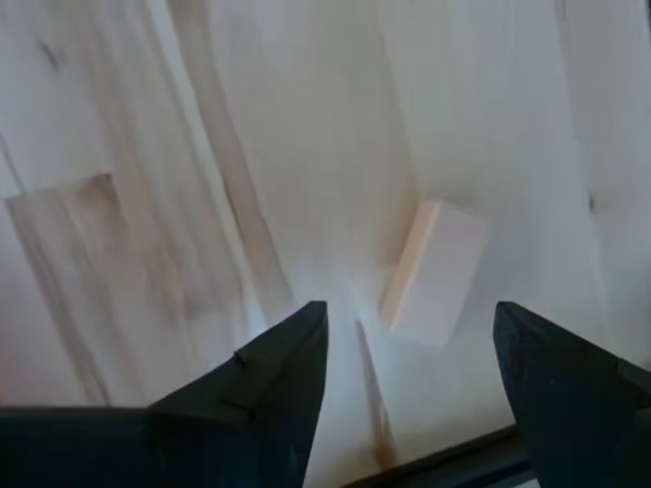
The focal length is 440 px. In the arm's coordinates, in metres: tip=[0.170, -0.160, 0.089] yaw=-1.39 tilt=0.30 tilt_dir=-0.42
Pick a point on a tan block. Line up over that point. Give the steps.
Tan block: pixel (433, 271)
Going straight down, the gripper lands at: (359, 263)
Gap right in the image ≈ 0.037 m
Gap up in the image ≈ -0.005 m
Image right, in the arm's axes = (cos(yaw), sin(yaw)) = (cos(-1.39), sin(-1.39)) = (0.180, -0.984)
Image up, in the arm's axes = (-sin(yaw), cos(yaw)) = (0.984, 0.180)
Move = gap right · image right + gap up · image up = 0.037 · (0.180, -0.984) + (-0.005) · (0.984, 0.180) = (0.002, -0.037) m
Goal = tip + move = (0.170, -0.160) + (0.002, -0.037) = (0.172, -0.197) m
Distance to move = √(0.002² + (-0.037)²) = 0.037 m
Already lined up (within 0.02 m)? 0.037 ≥ 0.02, so no
